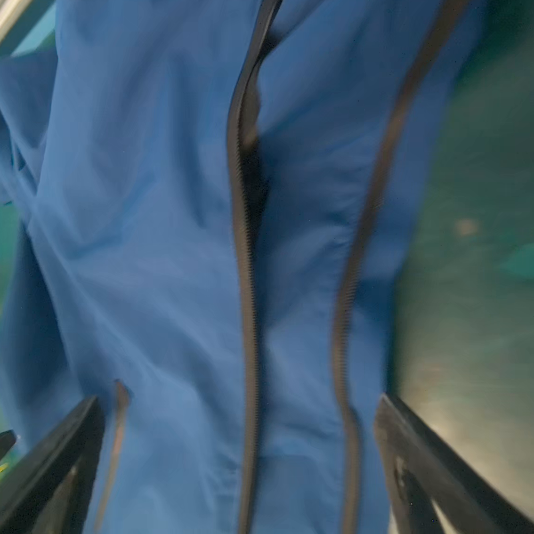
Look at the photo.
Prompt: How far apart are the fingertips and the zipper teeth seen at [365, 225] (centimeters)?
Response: 11.9 centimeters.

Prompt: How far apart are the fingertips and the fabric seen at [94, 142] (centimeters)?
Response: 14.8 centimeters.

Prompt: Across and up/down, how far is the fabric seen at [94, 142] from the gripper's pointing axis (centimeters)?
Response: Left: 7.2 centimeters, up: 5.1 centimeters.

